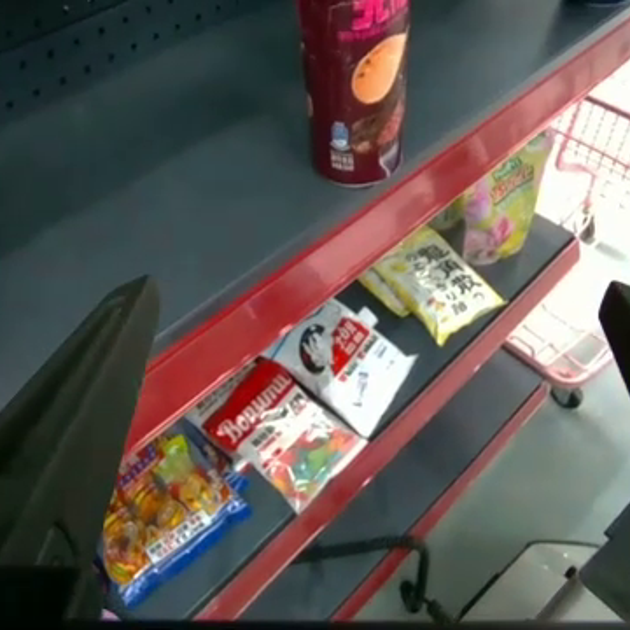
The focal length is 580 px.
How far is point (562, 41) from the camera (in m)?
0.512
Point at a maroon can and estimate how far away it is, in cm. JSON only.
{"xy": [354, 28], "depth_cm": 32.8}
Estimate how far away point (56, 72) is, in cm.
49.2
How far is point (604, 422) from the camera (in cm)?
133.0
